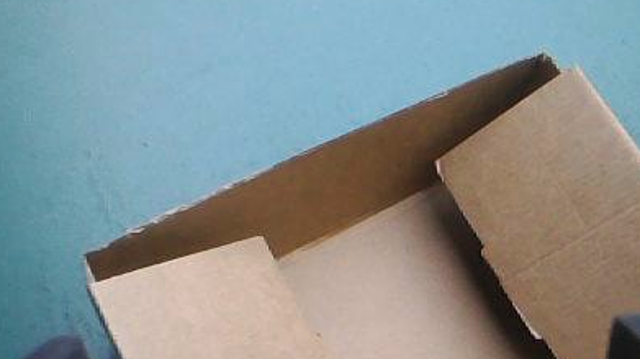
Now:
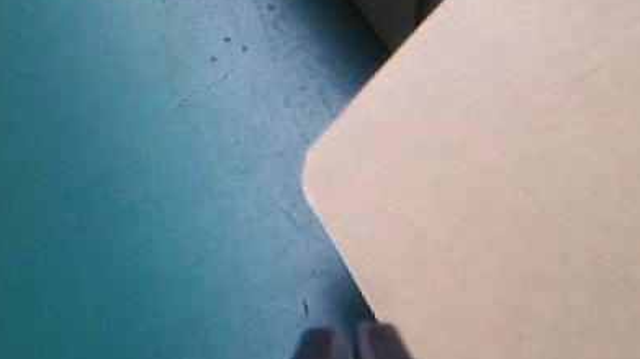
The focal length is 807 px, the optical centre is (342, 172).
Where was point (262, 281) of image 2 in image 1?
out of view
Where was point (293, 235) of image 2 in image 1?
out of view
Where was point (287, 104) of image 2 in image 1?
out of view
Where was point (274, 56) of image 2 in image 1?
out of view
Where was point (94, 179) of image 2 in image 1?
out of view
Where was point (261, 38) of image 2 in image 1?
out of view
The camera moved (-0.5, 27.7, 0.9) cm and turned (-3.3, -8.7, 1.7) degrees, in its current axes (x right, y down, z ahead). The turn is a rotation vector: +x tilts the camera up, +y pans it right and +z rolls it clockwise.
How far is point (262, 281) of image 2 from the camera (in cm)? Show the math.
Match in image 1: out of view, so can't triangulate
Estimated depth ~ 36.8 cm
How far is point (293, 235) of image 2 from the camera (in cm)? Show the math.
Match in image 1: out of view, so can't triangulate
Estimated depth ~ 37.6 cm
